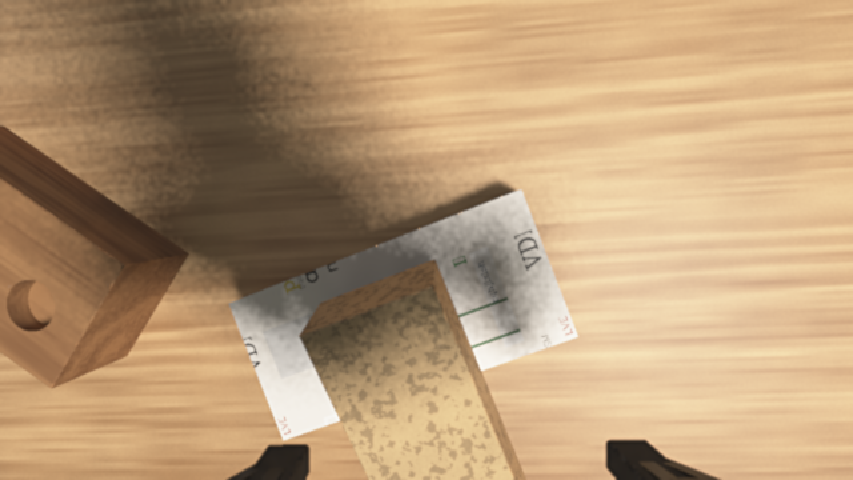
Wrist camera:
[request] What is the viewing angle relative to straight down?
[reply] 7°.
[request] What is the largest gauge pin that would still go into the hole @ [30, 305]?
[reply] 1.9 cm.
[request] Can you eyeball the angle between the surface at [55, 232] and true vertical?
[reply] 90°.
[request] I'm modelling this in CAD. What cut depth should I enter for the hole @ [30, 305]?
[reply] 1.0 cm.
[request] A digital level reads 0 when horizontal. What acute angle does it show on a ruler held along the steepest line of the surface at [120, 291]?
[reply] 90°.
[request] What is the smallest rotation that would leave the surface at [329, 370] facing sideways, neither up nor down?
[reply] 80°.
